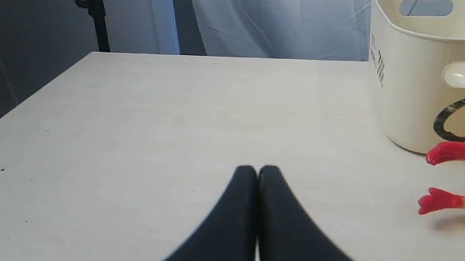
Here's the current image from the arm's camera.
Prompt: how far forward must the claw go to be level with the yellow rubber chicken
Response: 6.8 in

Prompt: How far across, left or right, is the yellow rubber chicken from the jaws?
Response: 6.0 in right

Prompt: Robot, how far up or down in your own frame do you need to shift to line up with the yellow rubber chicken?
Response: 5.1 in down

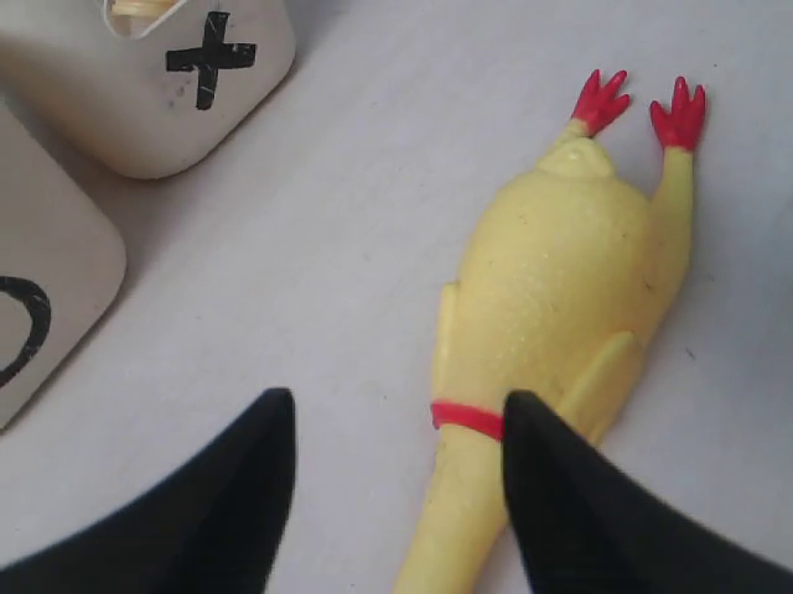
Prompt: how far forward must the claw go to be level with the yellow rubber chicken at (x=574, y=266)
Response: 4.3 in

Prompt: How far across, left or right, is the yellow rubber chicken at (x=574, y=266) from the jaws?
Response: 2.5 in right

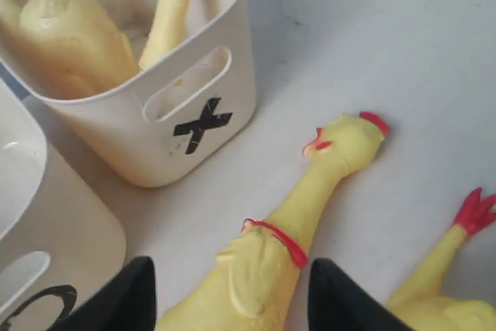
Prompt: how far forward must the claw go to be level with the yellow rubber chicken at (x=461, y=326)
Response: 2.9 in

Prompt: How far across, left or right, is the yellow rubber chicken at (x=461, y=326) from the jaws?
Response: 4.7 in right

